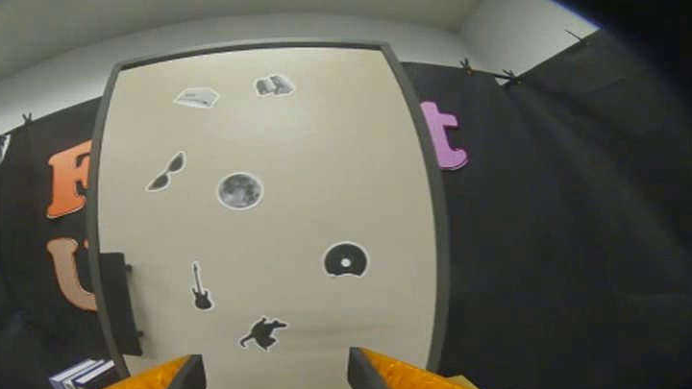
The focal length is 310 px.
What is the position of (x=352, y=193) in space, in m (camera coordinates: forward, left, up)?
(0.354, -0.007, 0.002)

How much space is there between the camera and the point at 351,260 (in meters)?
0.336

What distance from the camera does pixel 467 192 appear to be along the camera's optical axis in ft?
3.068

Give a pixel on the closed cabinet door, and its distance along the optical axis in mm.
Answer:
[321, 181], 351 mm

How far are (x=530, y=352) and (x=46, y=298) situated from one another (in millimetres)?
1688

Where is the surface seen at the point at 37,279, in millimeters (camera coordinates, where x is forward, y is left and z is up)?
(652, 1048, -285)

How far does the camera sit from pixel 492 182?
0.954 meters

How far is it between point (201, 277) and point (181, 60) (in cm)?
34.2

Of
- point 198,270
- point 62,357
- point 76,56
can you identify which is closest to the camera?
point 198,270

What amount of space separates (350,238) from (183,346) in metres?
0.237

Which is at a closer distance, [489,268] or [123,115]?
[123,115]

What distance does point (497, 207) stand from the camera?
0.933 metres

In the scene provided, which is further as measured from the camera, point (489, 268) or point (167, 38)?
point (167, 38)

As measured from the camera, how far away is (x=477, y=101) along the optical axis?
3.411ft

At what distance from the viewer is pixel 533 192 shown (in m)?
0.960

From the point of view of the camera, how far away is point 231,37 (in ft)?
5.828

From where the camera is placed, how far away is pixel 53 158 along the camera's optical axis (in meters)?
0.786

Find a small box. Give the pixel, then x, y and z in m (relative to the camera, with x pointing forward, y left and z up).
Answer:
[85, 377], at (0.364, 0.517, -0.414)

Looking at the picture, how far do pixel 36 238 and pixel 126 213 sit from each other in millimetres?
908
